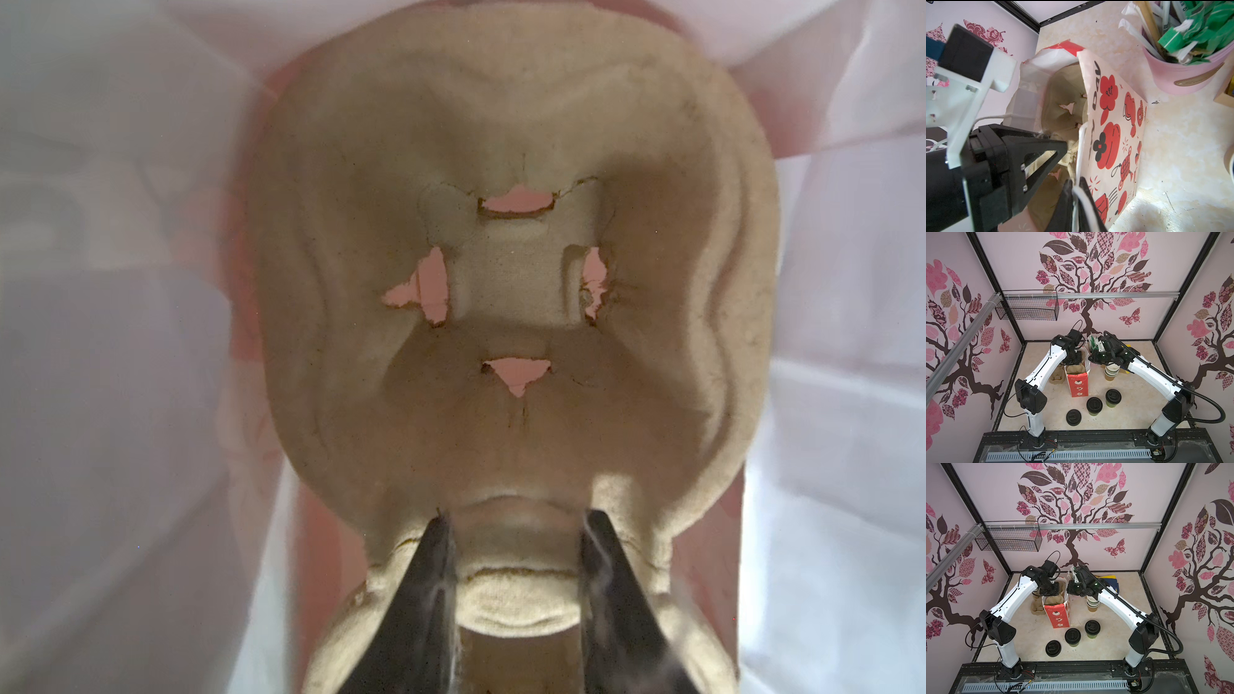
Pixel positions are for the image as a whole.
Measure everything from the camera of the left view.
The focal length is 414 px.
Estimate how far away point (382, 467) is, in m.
0.097
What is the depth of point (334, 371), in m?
0.090
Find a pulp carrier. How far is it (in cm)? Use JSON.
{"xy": [514, 146], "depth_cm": 9.4}
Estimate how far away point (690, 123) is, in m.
0.084
